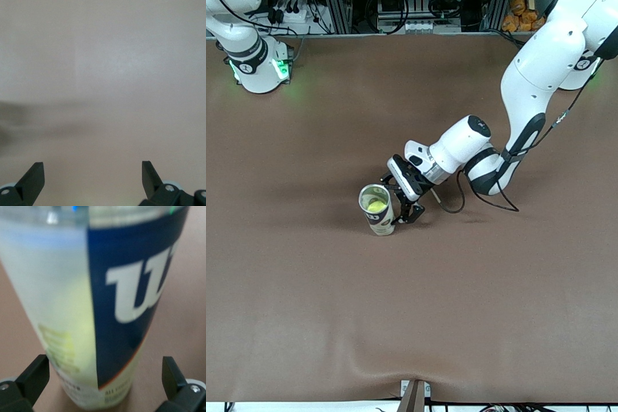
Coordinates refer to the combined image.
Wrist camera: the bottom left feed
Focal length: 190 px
**Question:** Am I, at my fingertips, closer than 200mm to the can at 102,298?
**Answer:** Yes

